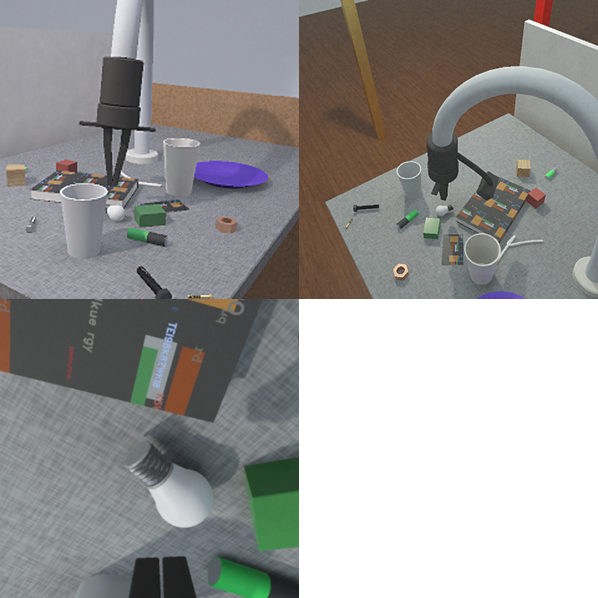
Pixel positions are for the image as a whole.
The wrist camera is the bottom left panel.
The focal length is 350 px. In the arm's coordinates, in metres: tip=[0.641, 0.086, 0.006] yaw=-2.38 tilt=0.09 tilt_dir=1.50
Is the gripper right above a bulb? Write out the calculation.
Bulb: pixel (171, 486)
Spot straight below the gripper: (164, 497)
Error right in the picture: about 0.004 m
Error up in the picture: about 0.006 m
Picture right, in the arm's axes = (cos(yaw), sin(yaw)) = (cos(-2.38), sin(-2.38)) = (-0.724, -0.690)
Picture up, in the arm's axes = (-sin(yaw), cos(yaw)) = (0.690, -0.724)
Move = error right * picture right + error up * picture up = 0.004 * (-0.724, -0.690) + 0.006 * (0.690, -0.724) = (0.001, -0.007) m
New position = tip + move = (0.641, 0.086) + (0.001, -0.007) = (0.642, 0.079) m
Distance to move = sqrt(0.001^2 + (-0.007)^2) = 0.007 m
Lined up (within 0.02 m)? 0.007 < 0.02, so yes
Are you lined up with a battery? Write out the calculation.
Battery: pixel (251, 582)
Spot straight below the gripper: (164, 497)
Error right in the picture: about 0.052 m
Error up in the picture: about -0.079 m
Picture right, in the arm's axes = (cos(yaw), sin(yaw)) = (cos(-2.38), sin(-2.38)) = (-0.724, -0.690)
Picture up, in the arm's axes = (-sin(yaw), cos(yaw)) = (0.690, -0.724)
Move = error right * picture right + error up * picture up = 0.052 * (-0.724, -0.690) + (-0.079) * (0.690, -0.724) = (-0.092, 0.021) m
New position = tip + move = (0.641, 0.086) + (-0.092, 0.021) = (0.549, 0.107) m
Distance to move = sqrt((-0.092)^2 + 0.021^2) = 0.094 m
Lined up (within 0.02 m)? 0.094 >= 0.02, so no
